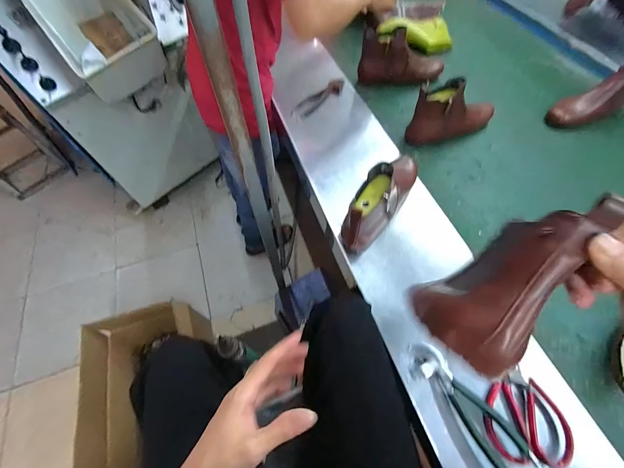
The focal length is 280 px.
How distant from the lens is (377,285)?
0.510m

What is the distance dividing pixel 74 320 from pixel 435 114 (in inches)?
66.31

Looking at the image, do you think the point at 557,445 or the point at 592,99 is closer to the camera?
the point at 557,445

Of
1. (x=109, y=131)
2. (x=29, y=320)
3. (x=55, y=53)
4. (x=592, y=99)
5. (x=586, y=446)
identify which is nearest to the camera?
(x=586, y=446)

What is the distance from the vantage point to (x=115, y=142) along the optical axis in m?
1.160

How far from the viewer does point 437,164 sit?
69.0cm

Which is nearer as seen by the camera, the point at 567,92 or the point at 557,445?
the point at 557,445

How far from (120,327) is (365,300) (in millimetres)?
831

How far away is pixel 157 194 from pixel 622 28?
6.764 ft

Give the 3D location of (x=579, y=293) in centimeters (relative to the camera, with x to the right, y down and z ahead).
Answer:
(19.6, 4.3, 20.4)

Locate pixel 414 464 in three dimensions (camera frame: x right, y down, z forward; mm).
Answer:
(154, 344, 417)

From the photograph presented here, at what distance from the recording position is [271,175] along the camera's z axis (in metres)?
0.534

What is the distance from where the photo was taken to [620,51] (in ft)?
3.303

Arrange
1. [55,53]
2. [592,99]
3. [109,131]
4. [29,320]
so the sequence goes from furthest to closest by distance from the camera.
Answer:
[29,320], [109,131], [55,53], [592,99]

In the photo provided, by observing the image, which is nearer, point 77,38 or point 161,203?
point 77,38

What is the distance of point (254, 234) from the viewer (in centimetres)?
135.7

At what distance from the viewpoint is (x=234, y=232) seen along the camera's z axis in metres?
1.461

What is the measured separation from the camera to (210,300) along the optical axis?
1331 mm

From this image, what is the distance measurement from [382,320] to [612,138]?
76.9 centimetres

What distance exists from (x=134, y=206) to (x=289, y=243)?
0.855 m

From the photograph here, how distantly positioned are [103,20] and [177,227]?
0.919 metres

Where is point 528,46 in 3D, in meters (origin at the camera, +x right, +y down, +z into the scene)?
(0.714, -0.620, 0.920)

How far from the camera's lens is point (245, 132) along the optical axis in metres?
0.433
